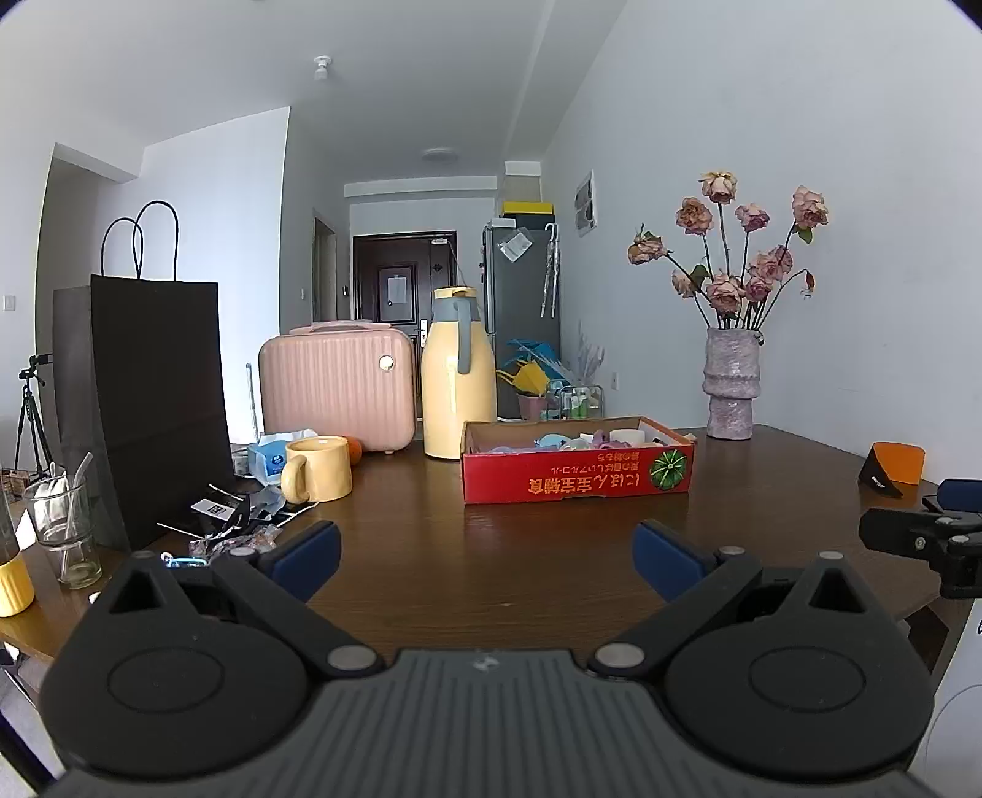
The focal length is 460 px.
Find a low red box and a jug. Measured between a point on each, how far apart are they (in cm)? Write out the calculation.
Low red box: pixel (502, 477), depth ≈ 59.6 cm
Jug: pixel (458, 358), depth ≈ 77.5 cm
Gap in the image plane ≈ 18.8 cm
Depth gap = 77.5 - 59.6 = 17.9 cm
Total distance = sqrt(gap in the image plane^2 + depth gap^2) = sqrt(18.8^2 + 17.9^2) = 26.0 cm
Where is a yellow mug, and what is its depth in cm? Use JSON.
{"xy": [318, 466], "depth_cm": 60.4}
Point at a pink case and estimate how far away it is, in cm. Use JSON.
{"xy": [325, 380], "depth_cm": 81.7}
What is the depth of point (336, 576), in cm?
41.4
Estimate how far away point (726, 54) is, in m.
0.910
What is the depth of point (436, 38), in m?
1.961
